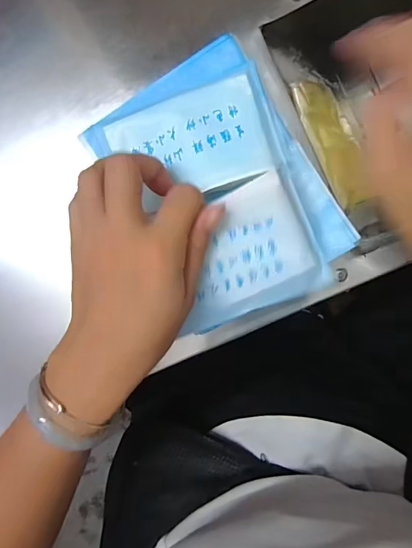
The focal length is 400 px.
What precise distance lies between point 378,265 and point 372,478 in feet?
0.64

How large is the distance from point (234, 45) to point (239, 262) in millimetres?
143

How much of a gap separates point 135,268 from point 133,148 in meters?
0.10

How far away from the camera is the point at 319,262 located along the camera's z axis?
260mm

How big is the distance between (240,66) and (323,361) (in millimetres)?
357

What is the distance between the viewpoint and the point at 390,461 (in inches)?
13.81

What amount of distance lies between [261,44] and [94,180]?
0.518 feet

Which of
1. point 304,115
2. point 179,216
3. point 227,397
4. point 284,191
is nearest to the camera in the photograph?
point 179,216

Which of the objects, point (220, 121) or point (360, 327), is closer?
point (220, 121)

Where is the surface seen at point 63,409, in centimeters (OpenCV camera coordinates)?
(-8.1, 7.7, 22.7)

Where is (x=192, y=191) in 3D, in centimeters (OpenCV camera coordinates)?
(-0.8, -4.7, 23.1)

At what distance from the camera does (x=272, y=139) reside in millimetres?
254

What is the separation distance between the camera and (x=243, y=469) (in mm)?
359

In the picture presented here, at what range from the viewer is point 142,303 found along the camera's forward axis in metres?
0.22

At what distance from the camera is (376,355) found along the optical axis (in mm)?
482

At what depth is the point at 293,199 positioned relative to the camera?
0.25 meters

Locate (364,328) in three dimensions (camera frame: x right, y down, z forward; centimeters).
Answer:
(19.0, 6.6, 48.5)

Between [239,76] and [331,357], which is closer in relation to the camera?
[239,76]

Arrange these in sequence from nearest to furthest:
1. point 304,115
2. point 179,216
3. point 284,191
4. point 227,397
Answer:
point 179,216
point 284,191
point 304,115
point 227,397

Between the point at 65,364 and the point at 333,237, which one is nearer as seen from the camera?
the point at 65,364

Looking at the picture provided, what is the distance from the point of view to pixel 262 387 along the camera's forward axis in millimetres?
490

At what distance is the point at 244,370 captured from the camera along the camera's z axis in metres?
0.49

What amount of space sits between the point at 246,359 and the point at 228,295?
252 mm
